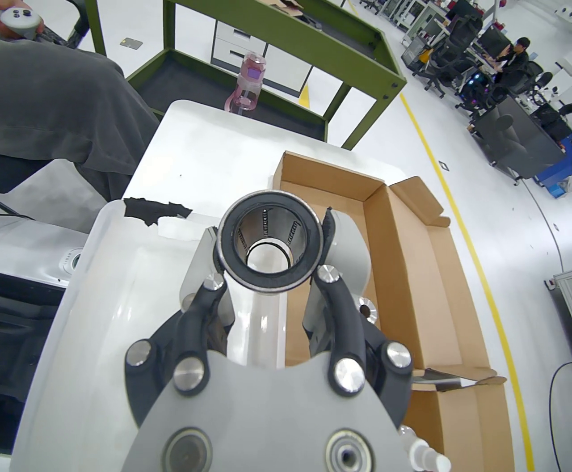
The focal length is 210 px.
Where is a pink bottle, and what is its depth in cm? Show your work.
Pixel: (243, 99)
Edges: (237, 80), (260, 90)
Size in pixels = √((260 − 237)² + (90 − 80)²) = 25 px
True size ≈ 7.3 cm
Depth = focal length × true size ÷ size in pixels = 210 × 7.3 ÷ 25 = 61.3 cm
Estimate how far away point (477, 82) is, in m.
3.146
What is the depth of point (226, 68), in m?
1.635
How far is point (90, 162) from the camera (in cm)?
40.4
